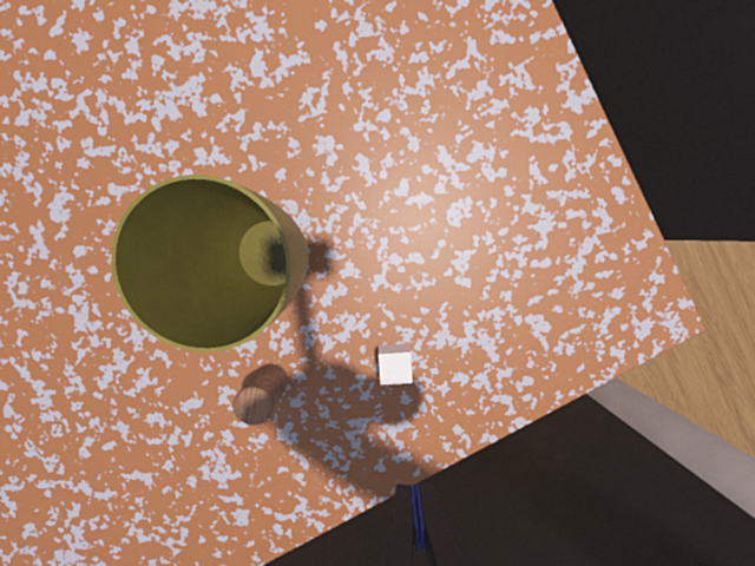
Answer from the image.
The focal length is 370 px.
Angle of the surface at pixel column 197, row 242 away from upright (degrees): 8°
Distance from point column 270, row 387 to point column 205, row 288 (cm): 9.8 cm
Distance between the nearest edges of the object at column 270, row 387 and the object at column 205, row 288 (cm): 6.2 cm
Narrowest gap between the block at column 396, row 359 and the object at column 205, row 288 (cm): 9.2 cm
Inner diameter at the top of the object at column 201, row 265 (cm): 9.3 cm
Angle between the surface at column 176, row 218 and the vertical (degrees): 4°
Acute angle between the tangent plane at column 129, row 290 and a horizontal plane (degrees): 89°
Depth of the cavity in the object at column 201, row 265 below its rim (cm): 14.2 cm
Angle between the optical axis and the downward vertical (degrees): 7°
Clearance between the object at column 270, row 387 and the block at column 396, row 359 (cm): 8.9 cm
